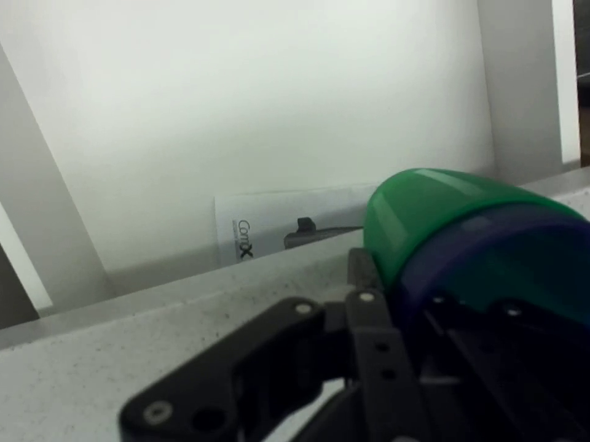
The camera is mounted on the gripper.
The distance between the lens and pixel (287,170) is 39 cm.
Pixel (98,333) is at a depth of 25 cm.
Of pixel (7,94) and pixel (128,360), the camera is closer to pixel (128,360).
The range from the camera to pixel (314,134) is 39 cm.
